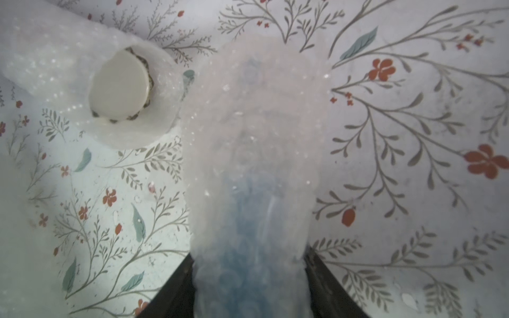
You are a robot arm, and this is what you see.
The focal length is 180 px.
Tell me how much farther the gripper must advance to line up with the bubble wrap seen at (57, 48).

Around 6.1 centimetres to go.

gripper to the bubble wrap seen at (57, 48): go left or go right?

Easy: left.

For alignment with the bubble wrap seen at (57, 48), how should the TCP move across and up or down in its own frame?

The gripper should go 12.0 centimetres to the left and 9.4 centimetres up.

